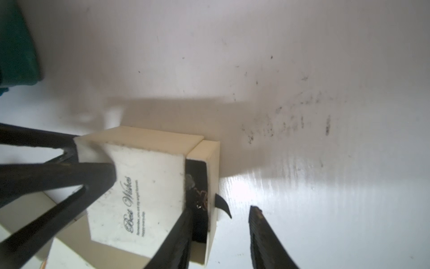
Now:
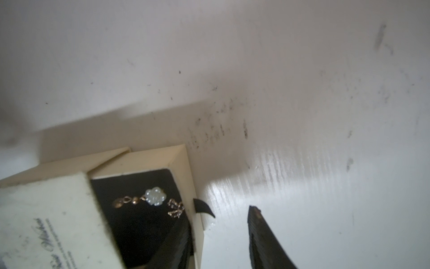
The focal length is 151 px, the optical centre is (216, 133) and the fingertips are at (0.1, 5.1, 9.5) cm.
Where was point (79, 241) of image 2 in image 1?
[157, 207]
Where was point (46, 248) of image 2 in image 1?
[125, 202]
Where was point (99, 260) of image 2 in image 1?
[166, 229]
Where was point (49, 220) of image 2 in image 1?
[138, 182]
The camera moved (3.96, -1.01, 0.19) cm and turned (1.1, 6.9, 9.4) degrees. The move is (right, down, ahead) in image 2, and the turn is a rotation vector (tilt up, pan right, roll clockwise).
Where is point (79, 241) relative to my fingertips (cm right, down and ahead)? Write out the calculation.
In image 1: (157, 207)
Lens distortion: small
With the camera's turn undone = (157, 207) rotated by (-1.1, -6.9, -9.4) degrees = (149, 225)
Shift in x = 149 - 79 = 70 px
Pixels from centre = 149 - 216 = -67 px
Depth = (focal length * move right - pixels from centre * move ahead) / shift = (151 * 3.96 - (-67) * 0.19) / 70 = (597.96 - (-12.73)) / 70 = 610.69 / 70 = 8.7 cm
Right of the camera ~ -7.9 cm
Down from the camera ~ 5.9 cm
Offset = (right, down, depth) - fingertips = (-7.9, 5.9, 8.7) - (0.1, 5.1, 9.5) = (-8.0, 0.8, -0.8) cm
If I closed now, would that point be between the fingertips? no
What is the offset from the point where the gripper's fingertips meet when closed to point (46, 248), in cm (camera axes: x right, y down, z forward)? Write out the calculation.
In image 1: (125, 202)
Lens distortion: small
With the camera's turn undone = (125, 202) rotated by (-1.1, -6.9, -9.4) degrees = (112, 228)
Shift in x = 112 - 46 = 66 px
Pixels from centre = 112 - 216 = -104 px
Depth = (focal length * move right - pixels from centre * move ahead) / shift = (151 * 3.96 - (-104) * 0.19) / 66 = (597.96 - (-19.76)) / 66 = 617.72 / 66 = 9.4 cm
Right of the camera ~ -10.6 cm
Down from the camera ~ 6.7 cm
Offset = (right, down, depth) - fingertips = (-10.6, 6.7, 9.4) - (0.1, 5.1, 9.5) = (-10.7, 1.6, -0.1) cm
If I closed now, would that point be between the fingertips? no
